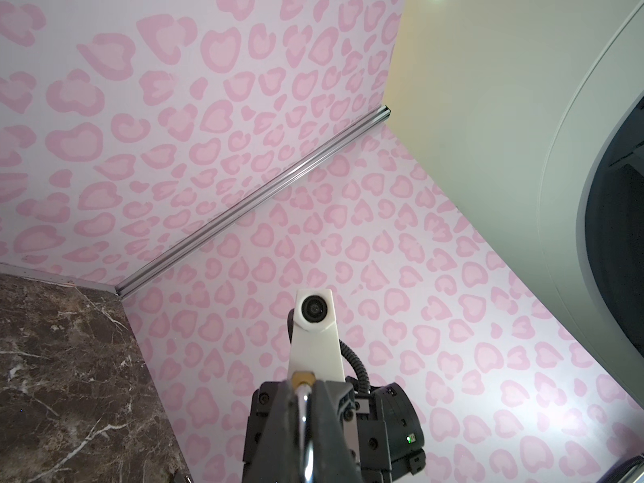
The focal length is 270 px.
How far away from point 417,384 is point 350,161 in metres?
0.613

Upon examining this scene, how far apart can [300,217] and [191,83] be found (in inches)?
17.55

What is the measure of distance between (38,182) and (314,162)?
0.629m

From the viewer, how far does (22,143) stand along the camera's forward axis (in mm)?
337

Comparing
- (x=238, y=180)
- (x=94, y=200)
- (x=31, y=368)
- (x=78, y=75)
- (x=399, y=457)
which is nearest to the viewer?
(x=399, y=457)

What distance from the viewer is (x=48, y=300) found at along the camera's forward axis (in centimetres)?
47.0

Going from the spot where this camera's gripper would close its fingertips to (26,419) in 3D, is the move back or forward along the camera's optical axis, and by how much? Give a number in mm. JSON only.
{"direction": "forward", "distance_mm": 245}

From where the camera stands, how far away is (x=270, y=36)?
0.465m

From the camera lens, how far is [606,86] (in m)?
1.318

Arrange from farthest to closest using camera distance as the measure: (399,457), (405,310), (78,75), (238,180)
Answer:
(405,310) → (238,180) → (78,75) → (399,457)

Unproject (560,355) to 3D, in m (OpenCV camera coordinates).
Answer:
(0.599, 0.268, 0.738)

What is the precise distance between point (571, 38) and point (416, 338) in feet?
4.593

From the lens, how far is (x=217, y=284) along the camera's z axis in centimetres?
76.2

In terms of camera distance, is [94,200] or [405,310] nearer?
[94,200]

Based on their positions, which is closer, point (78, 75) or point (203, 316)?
point (78, 75)

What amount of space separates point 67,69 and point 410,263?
78.8 cm

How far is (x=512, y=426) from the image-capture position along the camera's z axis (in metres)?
0.689

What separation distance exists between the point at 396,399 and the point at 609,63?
1737 millimetres

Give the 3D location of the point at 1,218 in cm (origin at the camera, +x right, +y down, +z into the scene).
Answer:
(-51.3, -3.5, 38.8)

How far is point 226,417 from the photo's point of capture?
67.6 centimetres

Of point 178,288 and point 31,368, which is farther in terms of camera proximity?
point 178,288

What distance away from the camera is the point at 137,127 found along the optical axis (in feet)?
1.401

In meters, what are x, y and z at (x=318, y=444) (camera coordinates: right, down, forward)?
(-0.001, 0.049, 0.069)

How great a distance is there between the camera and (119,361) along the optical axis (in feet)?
1.824

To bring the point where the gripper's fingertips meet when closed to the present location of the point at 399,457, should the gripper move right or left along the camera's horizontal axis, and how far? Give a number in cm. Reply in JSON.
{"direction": "right", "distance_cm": 7.9}

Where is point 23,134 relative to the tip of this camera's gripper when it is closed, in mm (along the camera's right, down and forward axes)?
(-393, -187, 237)

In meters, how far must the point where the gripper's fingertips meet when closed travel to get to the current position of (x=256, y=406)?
0.133
